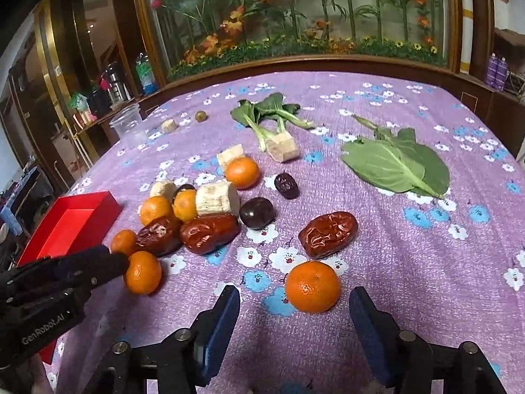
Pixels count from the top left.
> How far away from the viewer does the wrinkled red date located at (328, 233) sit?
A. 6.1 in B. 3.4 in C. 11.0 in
A
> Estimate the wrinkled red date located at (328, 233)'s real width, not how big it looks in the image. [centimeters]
2.8 cm.
